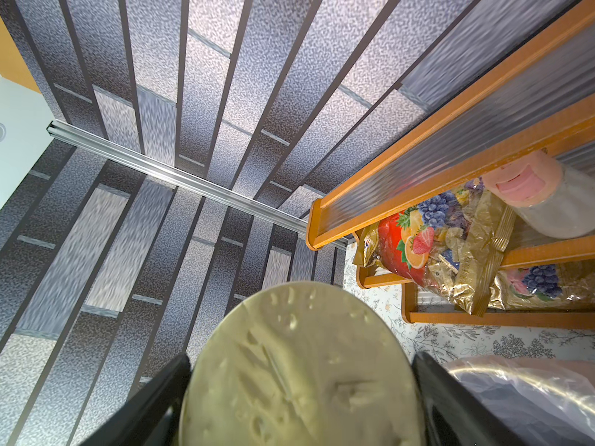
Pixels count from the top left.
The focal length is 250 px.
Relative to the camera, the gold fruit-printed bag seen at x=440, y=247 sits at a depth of 0.351 m.
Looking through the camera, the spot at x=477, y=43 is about 0.353 m away.
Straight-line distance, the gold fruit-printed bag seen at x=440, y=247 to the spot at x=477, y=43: 0.275 m.
